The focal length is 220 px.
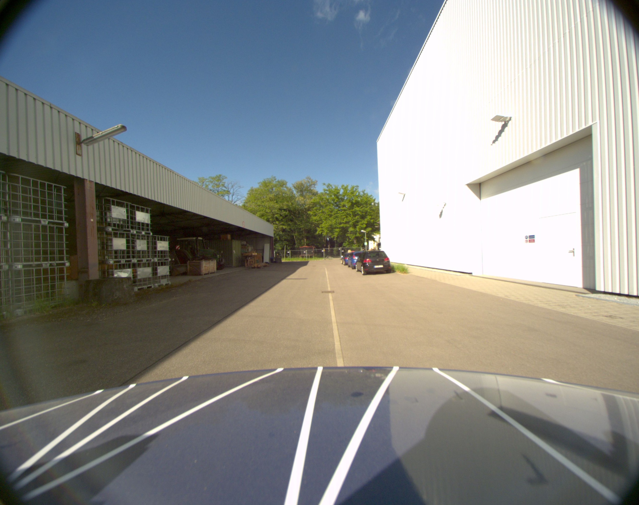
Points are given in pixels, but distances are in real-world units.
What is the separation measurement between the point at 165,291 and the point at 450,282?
1262 cm

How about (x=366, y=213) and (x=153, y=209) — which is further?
(x=366, y=213)

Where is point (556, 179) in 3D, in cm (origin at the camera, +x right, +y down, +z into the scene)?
(756, -243, 719)

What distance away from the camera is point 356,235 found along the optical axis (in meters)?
41.2

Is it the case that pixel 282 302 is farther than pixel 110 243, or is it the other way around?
pixel 110 243

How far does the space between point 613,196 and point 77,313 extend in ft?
46.5

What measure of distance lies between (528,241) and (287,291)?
9534 mm

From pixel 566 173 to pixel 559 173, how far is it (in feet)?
0.76

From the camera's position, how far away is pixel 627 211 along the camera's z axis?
5.09 m

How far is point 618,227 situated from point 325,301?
760cm

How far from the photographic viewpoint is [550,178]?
7409mm

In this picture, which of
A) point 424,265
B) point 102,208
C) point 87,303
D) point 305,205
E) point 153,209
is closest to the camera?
point 87,303

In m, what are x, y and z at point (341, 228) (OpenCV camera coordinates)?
(4.05, -5.27, 44.33)

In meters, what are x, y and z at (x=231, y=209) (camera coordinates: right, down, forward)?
(-7.19, -3.61, 18.02)

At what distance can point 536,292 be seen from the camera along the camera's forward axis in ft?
23.2

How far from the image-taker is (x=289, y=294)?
350 inches

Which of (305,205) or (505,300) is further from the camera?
(305,205)

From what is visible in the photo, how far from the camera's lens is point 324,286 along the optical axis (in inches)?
437

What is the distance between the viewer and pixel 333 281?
12.9m

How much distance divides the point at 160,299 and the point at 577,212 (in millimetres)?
13753

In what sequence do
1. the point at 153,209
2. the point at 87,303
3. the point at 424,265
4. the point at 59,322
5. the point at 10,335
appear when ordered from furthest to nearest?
the point at 153,209, the point at 424,265, the point at 87,303, the point at 59,322, the point at 10,335

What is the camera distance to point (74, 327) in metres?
5.17

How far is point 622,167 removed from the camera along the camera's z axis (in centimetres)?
513
